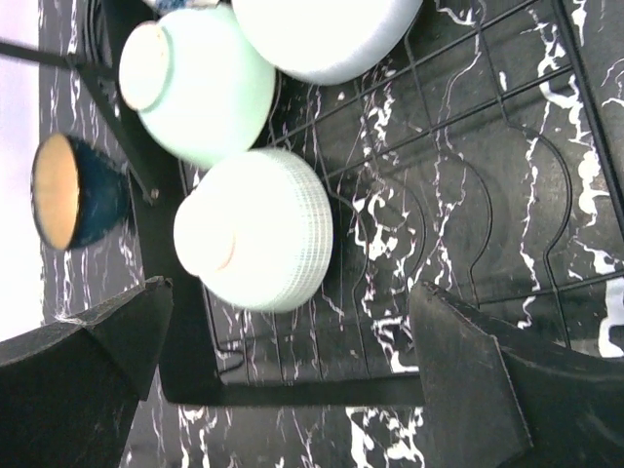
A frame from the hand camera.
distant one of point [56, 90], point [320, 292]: point [56, 90]
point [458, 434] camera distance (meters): 0.101
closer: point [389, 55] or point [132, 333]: point [132, 333]
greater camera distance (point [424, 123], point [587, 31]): point [424, 123]
